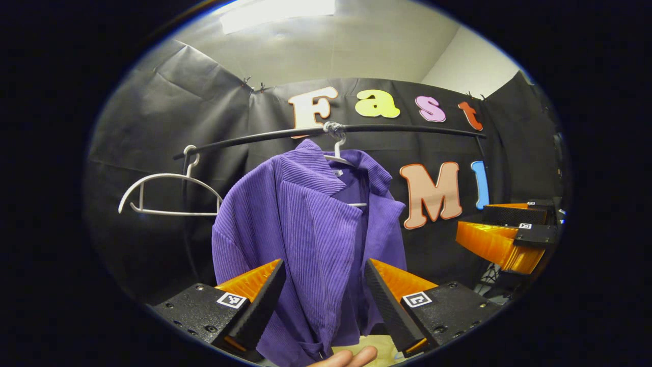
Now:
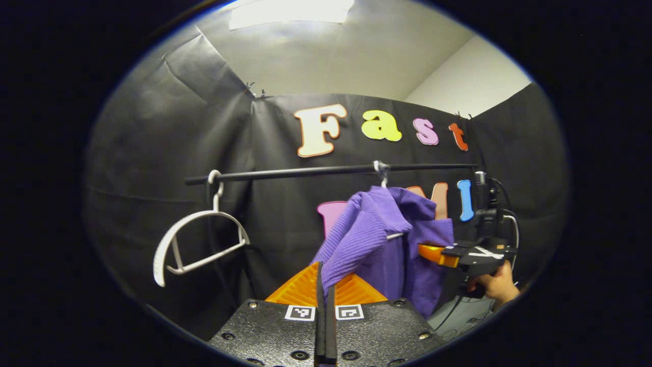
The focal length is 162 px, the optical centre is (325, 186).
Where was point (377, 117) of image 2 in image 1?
[372, 96]
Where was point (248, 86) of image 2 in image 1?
[245, 81]
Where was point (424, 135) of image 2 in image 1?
[428, 112]
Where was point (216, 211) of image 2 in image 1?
[187, 176]
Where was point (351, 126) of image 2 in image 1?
[344, 106]
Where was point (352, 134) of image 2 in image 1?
[345, 113]
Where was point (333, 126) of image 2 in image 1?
[324, 107]
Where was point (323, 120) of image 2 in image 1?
[314, 103]
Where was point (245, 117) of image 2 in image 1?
[242, 108]
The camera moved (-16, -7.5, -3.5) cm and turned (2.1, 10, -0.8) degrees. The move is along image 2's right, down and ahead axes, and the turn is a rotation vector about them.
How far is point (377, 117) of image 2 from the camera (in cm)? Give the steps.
Same point in image 1: (372, 96)
Lens distortion: too large to triangulate
Depth by eye ≈ 80.4 cm
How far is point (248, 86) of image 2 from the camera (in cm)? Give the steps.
Same point in image 1: (245, 81)
Lens distortion: too large to triangulate
Depth by eye ≈ 68.2 cm
